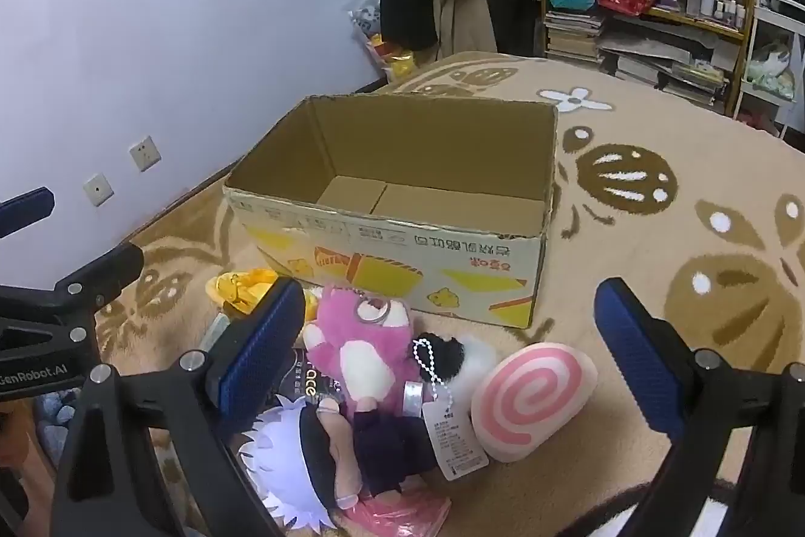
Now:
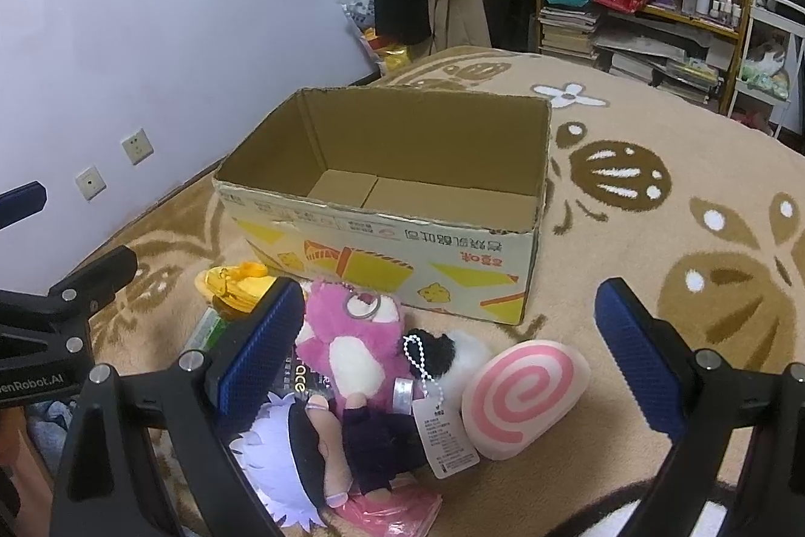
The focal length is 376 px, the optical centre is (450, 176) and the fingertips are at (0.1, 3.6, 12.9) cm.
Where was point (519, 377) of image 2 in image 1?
[528, 380]
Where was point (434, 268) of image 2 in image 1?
[443, 273]
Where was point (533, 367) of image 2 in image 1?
[541, 370]
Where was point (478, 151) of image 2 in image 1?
[487, 157]
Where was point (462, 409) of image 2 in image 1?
[472, 412]
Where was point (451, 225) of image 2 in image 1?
[460, 231]
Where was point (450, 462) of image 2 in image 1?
[459, 464]
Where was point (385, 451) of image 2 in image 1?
[395, 453]
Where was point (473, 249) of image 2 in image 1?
[482, 254]
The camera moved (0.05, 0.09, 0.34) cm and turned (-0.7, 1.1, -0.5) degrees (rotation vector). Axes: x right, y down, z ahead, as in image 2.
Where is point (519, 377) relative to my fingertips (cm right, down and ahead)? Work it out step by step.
Match in image 1: (528, 380)
Lens distortion: too large to triangulate
Estimated depth ≈ 18.7 cm
Right of the camera ≈ 3.9 cm
Down from the camera ≈ 11.3 cm
Offset = (right, down, depth) - fingertips = (3.9, 11.3, 18.7) - (0.1, 3.6, 12.9) = (3.8, 7.7, 5.8) cm
If I closed now, would that point be between the fingertips? no
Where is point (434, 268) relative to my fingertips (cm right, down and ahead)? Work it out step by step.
Match in image 1: (443, 273)
Lens distortion: small
Without the rotation = (443, 273) rotated by (0.7, -1.1, 0.5) degrees = (435, 268)
Shift in x = 435 - 434 = 1 px, too small to triangulate
Estimated depth ≈ 23.2 cm
Right of the camera = (x - centre x) · depth / focal length = (434 - 450) · 23.2 / 376 = -1.0 cm
Down from the camera = (y - centre y) · depth / focal length = (268 - 176) · 23.2 / 376 = 5.7 cm
Offset = (right, down, depth) - fingertips = (-1.0, 5.7, 23.2) - (0.1, 3.6, 12.9) = (-1.1, 2.1, 10.3) cm
If I closed now, would that point be between the fingertips? no
